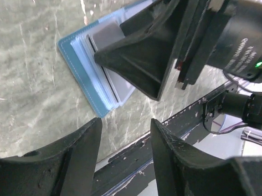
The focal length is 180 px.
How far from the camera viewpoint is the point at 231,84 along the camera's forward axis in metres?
0.514

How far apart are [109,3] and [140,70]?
0.106 m

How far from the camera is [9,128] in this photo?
17.3 cm

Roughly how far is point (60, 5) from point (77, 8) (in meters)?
0.019

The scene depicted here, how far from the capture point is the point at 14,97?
17.0cm

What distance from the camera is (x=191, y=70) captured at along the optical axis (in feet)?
0.485

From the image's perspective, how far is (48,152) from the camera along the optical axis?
72 mm

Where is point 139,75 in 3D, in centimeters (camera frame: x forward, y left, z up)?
(17.0, -0.8, 2.2)

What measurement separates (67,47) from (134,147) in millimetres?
195

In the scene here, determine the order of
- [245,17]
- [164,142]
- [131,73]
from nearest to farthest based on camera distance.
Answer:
[164,142]
[245,17]
[131,73]

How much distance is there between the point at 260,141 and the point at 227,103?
0.357m

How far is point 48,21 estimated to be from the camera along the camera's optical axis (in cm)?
17.5

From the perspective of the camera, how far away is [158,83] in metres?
0.159

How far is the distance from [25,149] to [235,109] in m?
0.459

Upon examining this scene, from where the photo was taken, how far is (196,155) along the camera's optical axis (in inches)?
2.94

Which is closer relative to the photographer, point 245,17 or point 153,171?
point 245,17

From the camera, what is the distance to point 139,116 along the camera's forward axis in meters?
0.293

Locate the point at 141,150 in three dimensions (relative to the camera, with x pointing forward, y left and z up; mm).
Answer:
(317, -20, -93)

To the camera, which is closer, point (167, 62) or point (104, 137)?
point (167, 62)

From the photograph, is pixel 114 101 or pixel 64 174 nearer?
pixel 64 174

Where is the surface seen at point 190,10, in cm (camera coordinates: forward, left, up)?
(10.3, -3.5, 5.1)

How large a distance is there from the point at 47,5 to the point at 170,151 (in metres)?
0.174

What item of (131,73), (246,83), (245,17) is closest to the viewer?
(245,17)
